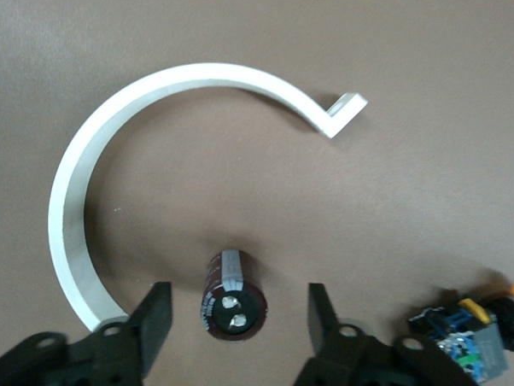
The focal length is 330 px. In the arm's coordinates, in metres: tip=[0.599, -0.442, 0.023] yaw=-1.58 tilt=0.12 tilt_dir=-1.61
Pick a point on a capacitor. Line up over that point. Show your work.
Capacitor: pixel (233, 297)
Where the gripper would land: (238, 309)
Gap right in the picture ≈ -0.003 m
Gap up in the picture ≈ 0.017 m
Picture right, in the arm's axes = (cos(yaw), sin(yaw)) = (cos(-1.58), sin(-1.58)) = (-0.009, -1.000)
Picture up, in the arm's axes = (-sin(yaw), cos(yaw)) = (1.000, -0.009)
Move = gap right × picture right + gap up × picture up = -0.003 × (-0.009, -1.000) + 0.017 × (1.000, -0.009) = (0.017, 0.003) m
Goal = tip + move = (0.599, -0.442) + (0.017, 0.003) = (0.616, -0.439) m
Distance to move = √(0.017² + 0.003²) = 0.017 m
Lined up before the move (within 0.02 m)? 0.017 < 0.02, so yes
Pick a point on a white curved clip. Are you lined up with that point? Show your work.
White curved clip: pixel (91, 142)
Where the gripper would land: (238, 309)
Gap right in the picture ≈ -0.067 m
Gap up in the picture ≈ 0.083 m
Picture right, in the arm's axes = (cos(yaw), sin(yaw)) = (cos(-1.58), sin(-1.58)) = (-0.009, -1.000)
Picture up, in the arm's axes = (-sin(yaw), cos(yaw)) = (1.000, -0.009)
Move = gap right × picture right + gap up × picture up = -0.067 × (-0.009, -1.000) + 0.083 × (1.000, -0.009) = (0.084, 0.066) m
Goal = tip + move = (0.599, -0.442) + (0.084, 0.066) = (0.683, -0.376) m
Distance to move = √(0.084² + 0.066²) = 0.107 m
Lined up (within 0.02 m)? 0.107 ≥ 0.02, so no
